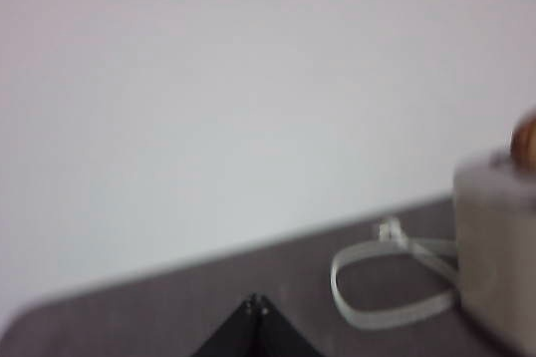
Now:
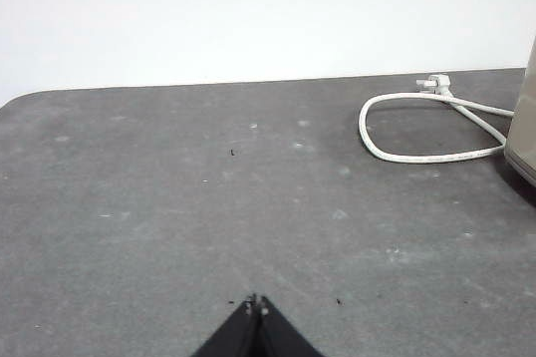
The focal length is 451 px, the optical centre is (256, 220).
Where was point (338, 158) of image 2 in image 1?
[319, 330]
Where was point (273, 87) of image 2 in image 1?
[249, 254]
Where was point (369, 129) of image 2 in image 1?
[340, 289]
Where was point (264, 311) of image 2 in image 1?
on the gripper
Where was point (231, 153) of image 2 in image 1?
hidden
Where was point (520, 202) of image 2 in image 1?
out of view
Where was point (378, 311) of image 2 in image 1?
out of view
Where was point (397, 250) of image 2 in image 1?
out of view
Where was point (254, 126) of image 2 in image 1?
hidden
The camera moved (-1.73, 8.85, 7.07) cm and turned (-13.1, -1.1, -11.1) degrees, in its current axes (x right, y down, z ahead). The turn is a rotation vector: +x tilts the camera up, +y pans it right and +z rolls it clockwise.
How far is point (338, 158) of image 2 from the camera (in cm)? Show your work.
In image 1: (319, 330)
Lens distortion: small
With the camera's turn undone = (319, 330) rotated by (13.1, 1.1, 11.1) degrees = (314, 236)
Shift in y = 236 - 158 = 78 px
Pixels from centre = 236 - 220 = 16 px
Depth = (focal length × move down - pixels from centre × move ahead) / shift = (451 × 8.85 - 16 × 7.07) / 78 = (3991.35 - 113.12) / 78 = 3878.23 / 78 = 49.7 cm
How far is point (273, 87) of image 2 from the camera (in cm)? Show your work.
In image 1: (249, 254)
Lens distortion: small
With the camera's turn undone = (249, 254) rotated by (13.1, 1.1, 11.1) degrees = (261, 150)
Shift in y = 150 - 87 = 63 px
Pixels from centre = 150 - 220 = -70 px
Depth = (focal length × move down - pixels from centre × move ahead) / shift = (451 × 8.85 - (-70) × 7.07) / 63 = (3991.35 - (-494.9)) / 63 = 4486.25 / 63 = 71.2 cm
